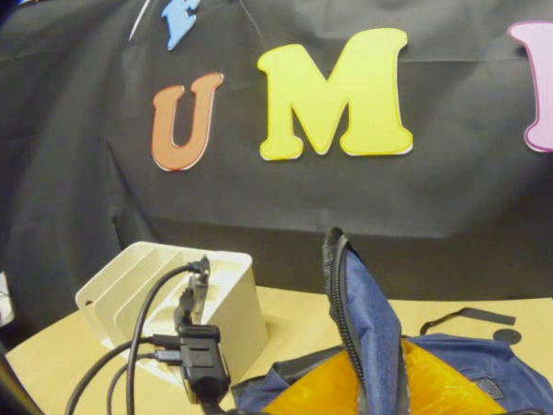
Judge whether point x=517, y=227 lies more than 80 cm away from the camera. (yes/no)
no
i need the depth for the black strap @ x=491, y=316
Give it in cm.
45.6 cm
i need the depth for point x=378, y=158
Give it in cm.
56.1 cm
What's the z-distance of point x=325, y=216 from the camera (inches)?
25.0 in
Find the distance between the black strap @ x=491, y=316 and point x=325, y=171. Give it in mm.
482 mm
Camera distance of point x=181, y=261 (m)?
0.580 m
